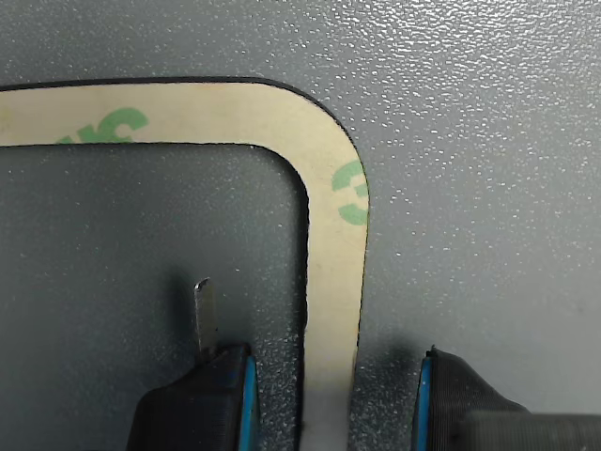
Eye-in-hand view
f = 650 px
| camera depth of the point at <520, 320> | 13.4 centimeters. |
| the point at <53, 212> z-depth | 11.9 centimeters. |
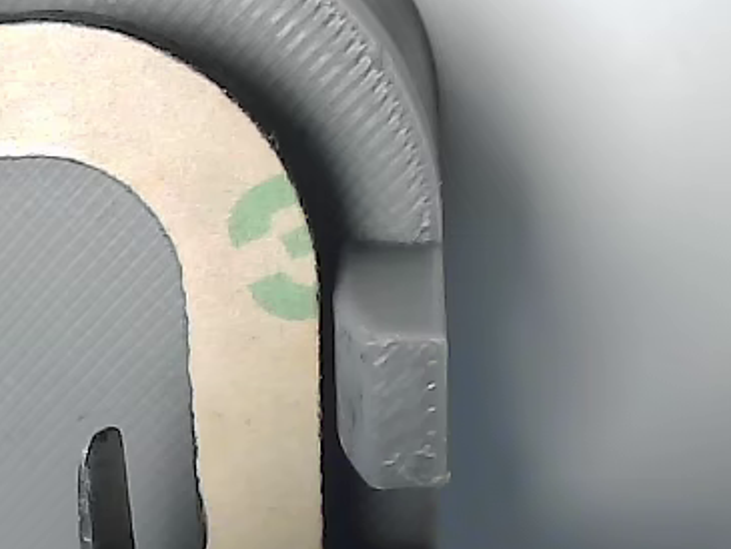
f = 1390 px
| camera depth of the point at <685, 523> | 18.8 centimeters. |
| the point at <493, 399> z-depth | 18.2 centimeters. |
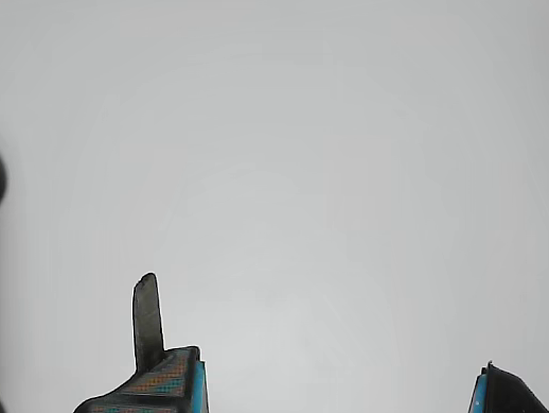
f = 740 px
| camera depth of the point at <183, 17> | 36.4 centimeters. |
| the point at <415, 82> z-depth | 34.5 centimeters. |
